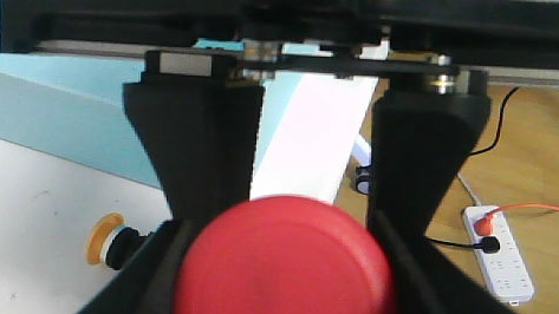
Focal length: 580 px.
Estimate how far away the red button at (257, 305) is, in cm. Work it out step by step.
True size ≈ 3.5 cm
Endpoints: (174, 305), (395, 305)
Size in pixels = 395 − 174 = 221 px
Depth = focal length × true size ÷ size in pixels = 580 × 3.5 ÷ 221 = 9.2 cm
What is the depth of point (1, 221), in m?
0.431
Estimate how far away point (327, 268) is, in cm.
9.2
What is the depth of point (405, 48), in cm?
13.8
